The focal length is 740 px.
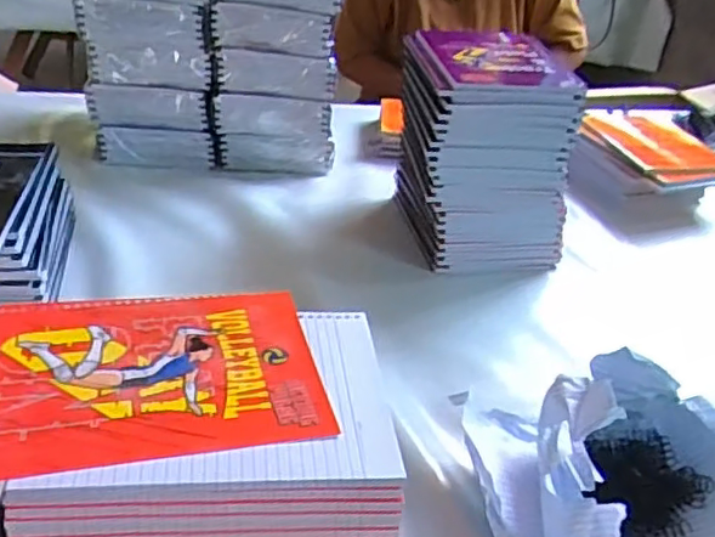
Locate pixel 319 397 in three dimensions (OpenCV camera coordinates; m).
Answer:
(-0.022, 0.076, 0.434)

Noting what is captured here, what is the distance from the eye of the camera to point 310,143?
1.091 meters

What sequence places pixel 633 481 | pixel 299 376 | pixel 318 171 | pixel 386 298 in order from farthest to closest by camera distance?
pixel 318 171 > pixel 386 298 > pixel 633 481 > pixel 299 376

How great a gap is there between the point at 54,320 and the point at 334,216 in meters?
0.554

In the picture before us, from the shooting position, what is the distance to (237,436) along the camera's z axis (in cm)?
40.1

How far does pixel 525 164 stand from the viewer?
2.813 ft

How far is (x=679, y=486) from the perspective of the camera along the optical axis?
1.967ft

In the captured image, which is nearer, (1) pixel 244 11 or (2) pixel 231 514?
(2) pixel 231 514

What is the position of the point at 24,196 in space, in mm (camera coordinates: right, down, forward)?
(-328, -71, 724)

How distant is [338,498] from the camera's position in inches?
15.19

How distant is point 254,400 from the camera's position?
42.7cm

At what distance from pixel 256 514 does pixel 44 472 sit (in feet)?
0.355

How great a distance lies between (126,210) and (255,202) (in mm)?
168

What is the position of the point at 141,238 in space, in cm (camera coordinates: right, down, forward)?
(-26.2, -3.6, 89.3)

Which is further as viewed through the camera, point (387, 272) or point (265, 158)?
point (265, 158)

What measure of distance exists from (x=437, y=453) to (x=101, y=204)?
562 mm

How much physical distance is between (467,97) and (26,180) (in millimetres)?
470

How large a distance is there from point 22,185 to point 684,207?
0.924 m

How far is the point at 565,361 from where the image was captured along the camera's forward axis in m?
0.802

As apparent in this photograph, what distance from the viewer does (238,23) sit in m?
1.007

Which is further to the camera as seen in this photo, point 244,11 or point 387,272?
point 244,11

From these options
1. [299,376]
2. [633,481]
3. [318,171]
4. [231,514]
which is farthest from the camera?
[318,171]

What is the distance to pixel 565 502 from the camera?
1.706 ft
